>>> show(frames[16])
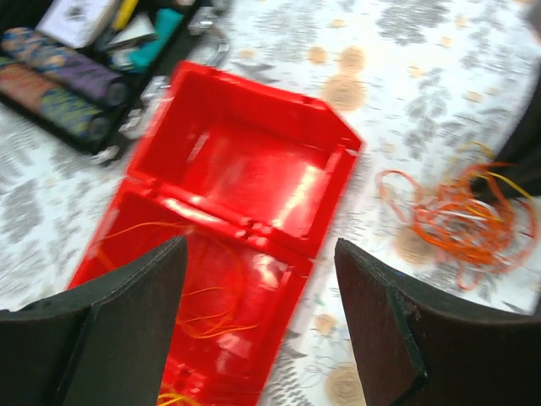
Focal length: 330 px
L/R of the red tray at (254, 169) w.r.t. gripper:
left
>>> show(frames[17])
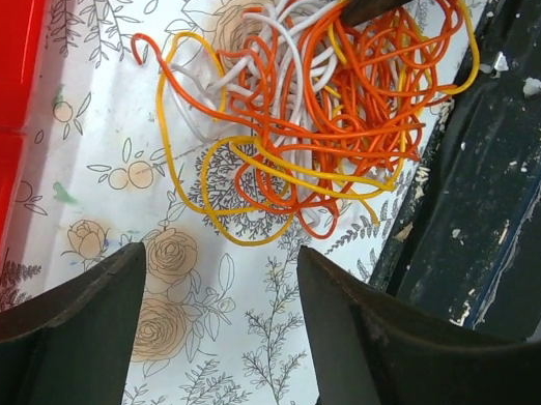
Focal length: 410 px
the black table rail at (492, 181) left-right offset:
right 6 inches
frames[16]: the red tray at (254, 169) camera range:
14 inches
